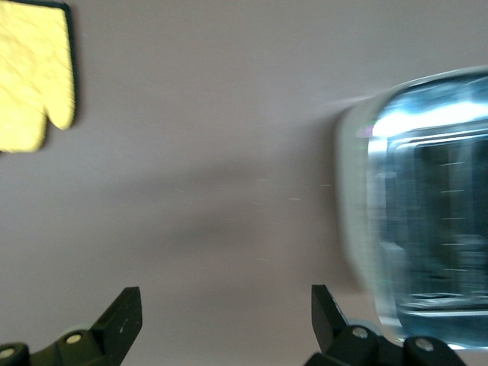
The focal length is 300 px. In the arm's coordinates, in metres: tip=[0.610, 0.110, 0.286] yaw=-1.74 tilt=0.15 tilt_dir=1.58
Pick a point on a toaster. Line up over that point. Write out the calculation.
Toaster: at (427, 214)
Spot straight below the gripper: (265, 196)
Gap right in the image ≈ 0.156 m
Gap up in the image ≈ 0.017 m, ignoring height (the point only appears below the landing spot because of the viewpoint)
Image right, in the arm's axes = (cos(yaw), sin(yaw)) = (cos(-1.74), sin(-1.74)) = (-0.168, -0.986)
Image up, in the arm's axes = (-sin(yaw), cos(yaw)) = (0.986, -0.168)
Move = gap right * image right + gap up * image up = 0.156 * (-0.168, -0.986) + 0.017 * (0.986, -0.168) = (-0.009, -0.157) m
Goal = tip + move = (0.610, 0.110) + (-0.009, -0.157) = (0.601, -0.047) m
Length of the move = sqrt((-0.009)^2 + (-0.157)^2) = 0.157 m
Lined up to begin with (within 0.02 m)? 0.157 >= 0.02, so no
